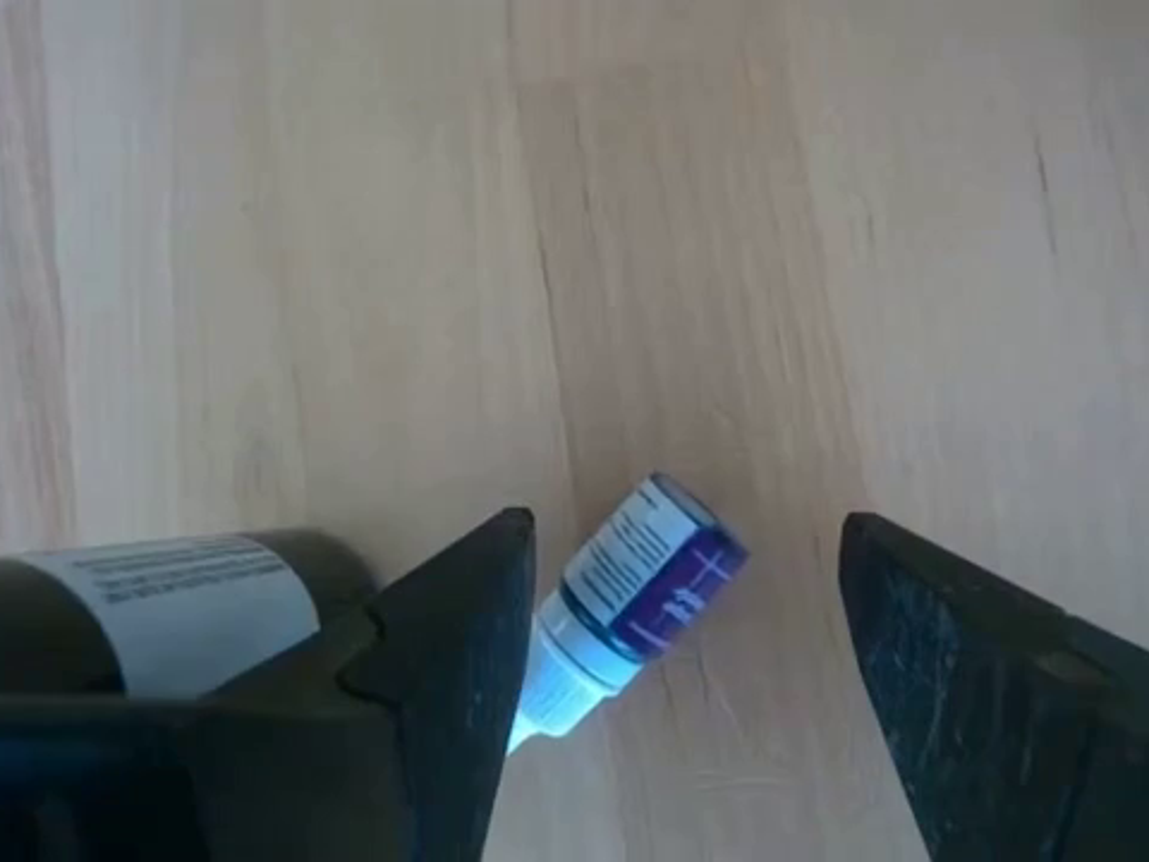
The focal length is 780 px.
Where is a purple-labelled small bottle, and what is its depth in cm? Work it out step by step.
Pixel: (661, 554)
Edge pixels: (561, 583), (644, 661)
Size in pixels = √((644 - 561)² + (661 - 583)²) = 114 px
Actual size ≈ 1.4 cm
Distance from the camera = focal length · actual size / size in pixels = 780 · 1.4 / 114 = 9.6 cm
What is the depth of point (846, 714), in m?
0.104
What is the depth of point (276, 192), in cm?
11.5
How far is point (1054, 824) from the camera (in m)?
0.064
